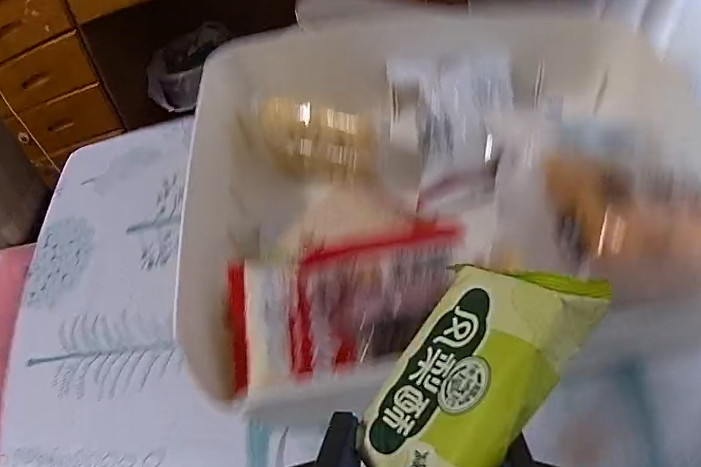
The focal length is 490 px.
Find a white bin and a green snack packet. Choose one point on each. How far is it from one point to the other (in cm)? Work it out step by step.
White bin: at (594, 66), depth ≈ 34.1 cm
Green snack packet: at (489, 352), depth ≈ 10.4 cm
Gap in the image plane ≈ 23.5 cm
Depth gap = 34.1 − 10.4 = 23.7 cm
Distance = √(gap in the image plane² + depth gap²) = √(23.5² + 23.7²) = 33.4 cm
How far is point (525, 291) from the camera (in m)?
0.106
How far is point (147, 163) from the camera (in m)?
0.338
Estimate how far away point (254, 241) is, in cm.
28.7
